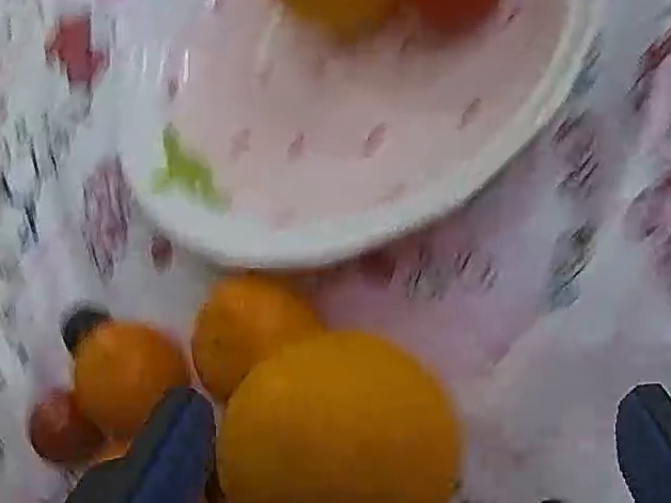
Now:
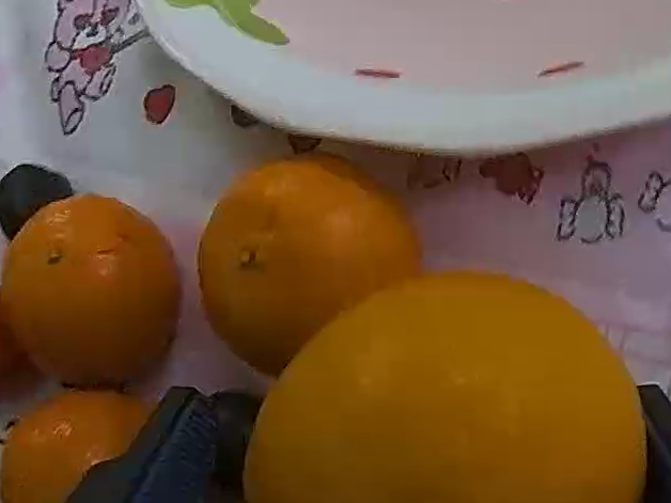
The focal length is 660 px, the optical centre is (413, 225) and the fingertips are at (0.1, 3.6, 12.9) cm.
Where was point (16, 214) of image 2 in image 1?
[77, 339]
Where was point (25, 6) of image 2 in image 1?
[60, 196]
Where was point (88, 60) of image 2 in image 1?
[110, 230]
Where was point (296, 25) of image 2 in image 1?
[237, 191]
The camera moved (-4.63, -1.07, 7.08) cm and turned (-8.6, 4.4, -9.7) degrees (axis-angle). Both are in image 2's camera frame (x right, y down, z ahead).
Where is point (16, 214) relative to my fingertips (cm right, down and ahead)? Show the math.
In image 1: (77, 339)
Lens distortion: too large to triangulate
Depth by eye ≈ 14.5 cm
Right of the camera ≈ -10.0 cm
Down from the camera ≈ -0.3 cm
Offset = (right, down, depth) - fingertips = (-10.0, -0.3, 14.5) - (0.1, 3.6, 12.9) = (-10.1, -3.9, 1.6) cm
Between the fingers? no
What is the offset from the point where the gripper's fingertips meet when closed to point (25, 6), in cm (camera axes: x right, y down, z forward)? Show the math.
In image 1: (60, 196)
Lens distortion: too large to triangulate
Depth by eye ≈ 16.8 cm
Right of the camera ≈ -11.9 cm
Down from the camera ≈ -6.7 cm
Offset = (right, down, depth) - fingertips = (-11.9, -6.7, 16.8) - (0.1, 3.6, 12.9) = (-12.0, -10.3, 3.9) cm
Between the fingers? no
